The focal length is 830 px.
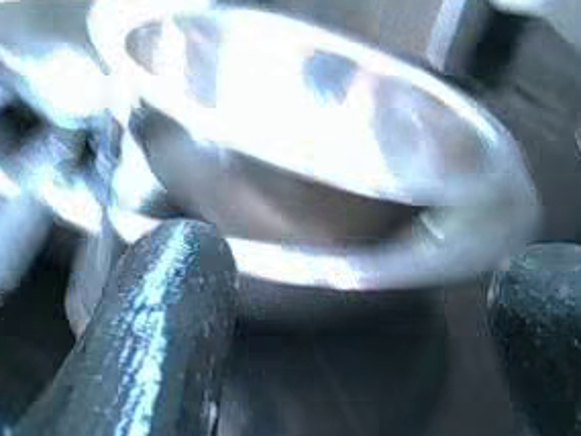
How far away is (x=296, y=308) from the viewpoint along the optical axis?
19.0cm

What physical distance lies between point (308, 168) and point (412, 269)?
34 millimetres

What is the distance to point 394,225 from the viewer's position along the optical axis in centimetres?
20.5

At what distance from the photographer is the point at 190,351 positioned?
0.231ft

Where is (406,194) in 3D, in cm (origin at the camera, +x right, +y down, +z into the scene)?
(2.8, -0.6, 20.4)

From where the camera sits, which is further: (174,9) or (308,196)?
(174,9)

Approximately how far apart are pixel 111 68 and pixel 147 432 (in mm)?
158

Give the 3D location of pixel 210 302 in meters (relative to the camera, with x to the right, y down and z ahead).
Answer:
(-0.008, 0.008, 0.081)

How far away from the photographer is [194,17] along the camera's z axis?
9.85 inches

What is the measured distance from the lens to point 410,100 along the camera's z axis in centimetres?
26.6

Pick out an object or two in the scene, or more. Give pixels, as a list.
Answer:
- steel bowl (310, 145)

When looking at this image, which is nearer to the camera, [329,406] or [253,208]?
[329,406]

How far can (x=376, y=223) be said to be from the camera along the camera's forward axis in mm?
204

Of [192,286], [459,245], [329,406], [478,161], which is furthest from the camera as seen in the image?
[478,161]

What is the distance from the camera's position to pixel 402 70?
10.71 inches

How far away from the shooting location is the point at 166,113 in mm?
193

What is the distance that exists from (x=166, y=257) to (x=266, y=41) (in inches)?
7.49

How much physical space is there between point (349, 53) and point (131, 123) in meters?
0.098
